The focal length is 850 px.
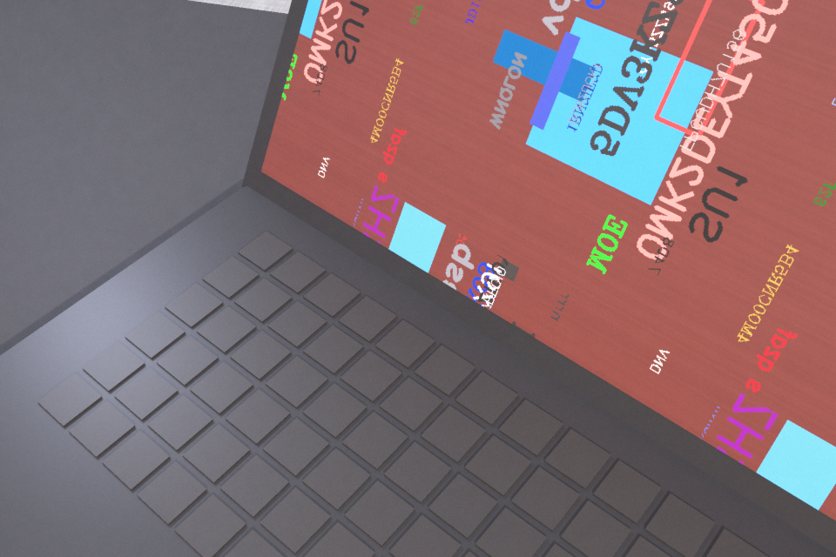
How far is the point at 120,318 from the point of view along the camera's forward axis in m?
0.329

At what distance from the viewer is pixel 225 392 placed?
304 mm

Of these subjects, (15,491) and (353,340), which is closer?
(15,491)

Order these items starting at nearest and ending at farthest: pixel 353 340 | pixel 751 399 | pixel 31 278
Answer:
pixel 751 399, pixel 353 340, pixel 31 278

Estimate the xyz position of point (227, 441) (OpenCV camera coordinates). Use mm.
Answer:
(-65, 56, 291)

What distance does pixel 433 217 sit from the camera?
0.326 metres

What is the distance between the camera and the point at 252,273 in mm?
343

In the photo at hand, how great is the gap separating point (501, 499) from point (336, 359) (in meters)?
0.080

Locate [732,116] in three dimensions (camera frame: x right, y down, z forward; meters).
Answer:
(0.096, -0.050, 0.260)

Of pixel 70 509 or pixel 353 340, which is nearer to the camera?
pixel 70 509

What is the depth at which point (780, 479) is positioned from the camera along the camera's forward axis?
0.268m

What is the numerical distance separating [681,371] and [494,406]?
64 millimetres

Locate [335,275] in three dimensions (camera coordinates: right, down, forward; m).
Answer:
(-0.033, -0.001, 0.343)

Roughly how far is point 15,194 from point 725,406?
0.321 meters

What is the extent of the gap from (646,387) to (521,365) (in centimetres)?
4.6

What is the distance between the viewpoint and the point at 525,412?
0.297 m

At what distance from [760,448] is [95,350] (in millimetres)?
236

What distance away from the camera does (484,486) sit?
0.279m

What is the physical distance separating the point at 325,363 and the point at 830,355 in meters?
0.168

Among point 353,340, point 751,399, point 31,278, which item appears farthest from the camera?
point 31,278

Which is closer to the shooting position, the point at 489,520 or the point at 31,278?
the point at 489,520

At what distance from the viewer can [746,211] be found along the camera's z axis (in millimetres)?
262

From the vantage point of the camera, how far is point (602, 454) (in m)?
0.286
